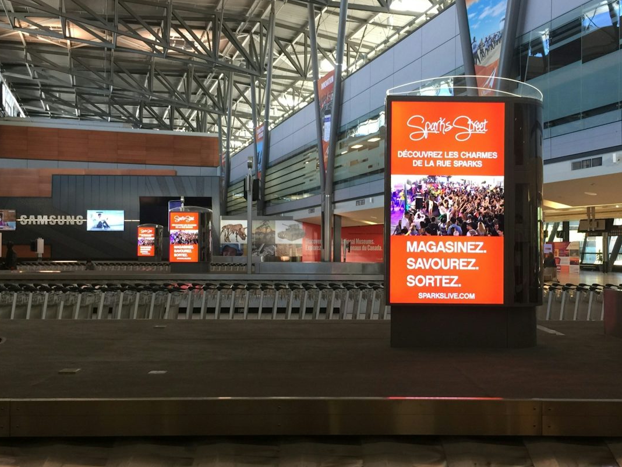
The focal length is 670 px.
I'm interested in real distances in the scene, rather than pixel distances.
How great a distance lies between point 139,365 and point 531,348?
10.9ft

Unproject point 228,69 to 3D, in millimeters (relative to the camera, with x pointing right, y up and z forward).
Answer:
(-4615, 9193, 38028)

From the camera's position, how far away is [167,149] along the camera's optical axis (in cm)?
3549

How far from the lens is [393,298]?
5977 mm

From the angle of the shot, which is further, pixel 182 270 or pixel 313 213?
pixel 313 213

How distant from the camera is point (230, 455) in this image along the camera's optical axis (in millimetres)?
3634

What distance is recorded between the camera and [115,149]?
1392 inches

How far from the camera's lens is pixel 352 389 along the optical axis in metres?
3.98

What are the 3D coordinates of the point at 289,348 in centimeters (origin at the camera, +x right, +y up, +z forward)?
(-18, -98, 571)

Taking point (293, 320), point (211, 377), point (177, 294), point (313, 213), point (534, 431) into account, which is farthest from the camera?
point (313, 213)

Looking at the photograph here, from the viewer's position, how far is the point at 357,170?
99.3 ft

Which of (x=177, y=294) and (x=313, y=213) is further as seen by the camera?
(x=313, y=213)

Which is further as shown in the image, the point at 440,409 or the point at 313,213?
the point at 313,213

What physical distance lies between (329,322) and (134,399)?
4.21m

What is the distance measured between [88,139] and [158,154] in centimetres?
357

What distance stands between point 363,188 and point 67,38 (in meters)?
16.1

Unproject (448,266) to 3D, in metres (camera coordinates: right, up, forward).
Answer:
(1.22, -0.29, 5.95)

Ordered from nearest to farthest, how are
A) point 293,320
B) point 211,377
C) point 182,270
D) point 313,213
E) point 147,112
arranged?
point 211,377 < point 293,320 < point 182,270 < point 313,213 < point 147,112

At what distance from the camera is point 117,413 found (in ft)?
12.0

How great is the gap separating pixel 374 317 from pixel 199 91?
4619 centimetres

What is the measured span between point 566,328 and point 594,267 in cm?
3404

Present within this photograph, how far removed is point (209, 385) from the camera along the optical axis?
13.6ft

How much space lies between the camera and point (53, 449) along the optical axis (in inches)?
145
